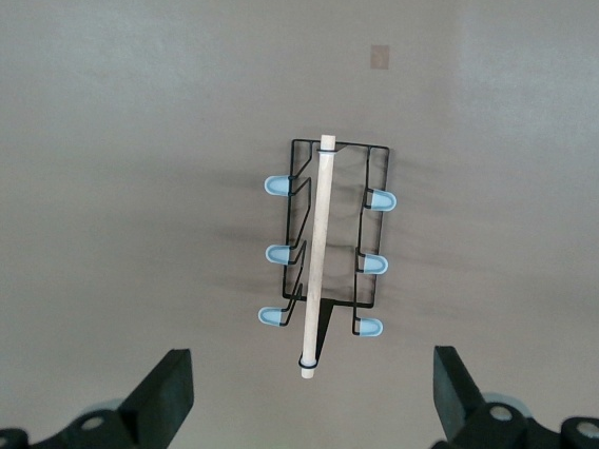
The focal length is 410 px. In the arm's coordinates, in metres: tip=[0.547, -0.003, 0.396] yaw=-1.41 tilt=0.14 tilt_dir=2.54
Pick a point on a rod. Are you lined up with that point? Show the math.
Rod: pixel (327, 153)
Going straight down, the gripper lands at: (362, 189)
Offset right in the image ~ -0.023 m
Offset up in the image ~ 0.064 m
Image right, in the arm's axes = (cos(yaw), sin(yaw)) = (cos(-1.41), sin(-1.41)) = (0.160, -0.987)
Image up, in the arm's axes = (-sin(yaw), cos(yaw)) = (0.987, 0.160)
Move = offset right * image right + offset up * image up = -0.023 * (0.160, -0.987) + 0.064 * (0.987, 0.160) = (0.059, 0.033) m
New position = tip + move = (0.547, -0.003) + (0.059, 0.033) = (0.606, 0.030) m
Length of the move = sqrt(0.059**2 + 0.033**2) = 0.068 m
Lined up (within 0.02 m)? 0.068 >= 0.02, so no
